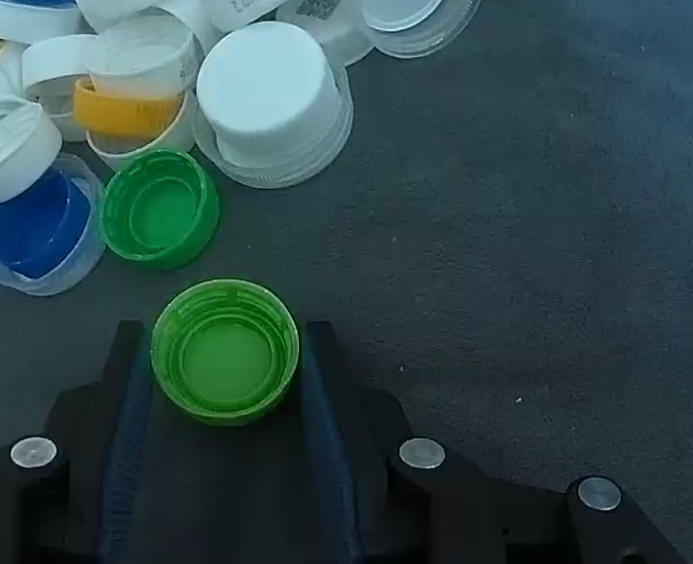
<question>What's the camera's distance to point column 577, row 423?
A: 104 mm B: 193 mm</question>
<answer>A</answer>
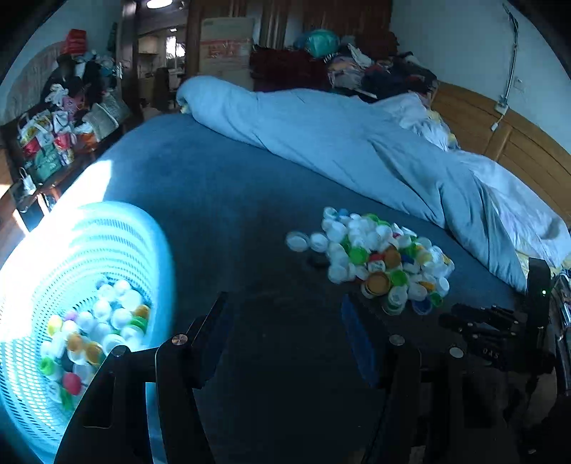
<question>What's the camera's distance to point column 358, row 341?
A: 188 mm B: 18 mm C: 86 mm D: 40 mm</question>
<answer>C</answer>
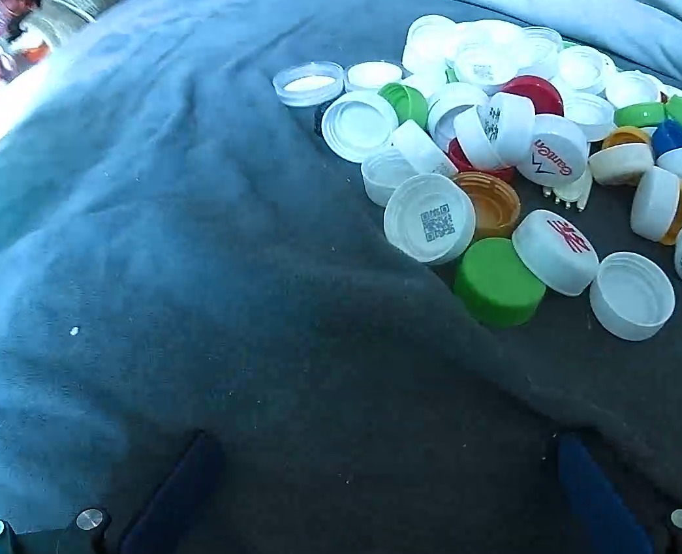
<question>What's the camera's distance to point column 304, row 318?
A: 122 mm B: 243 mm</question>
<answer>A</answer>
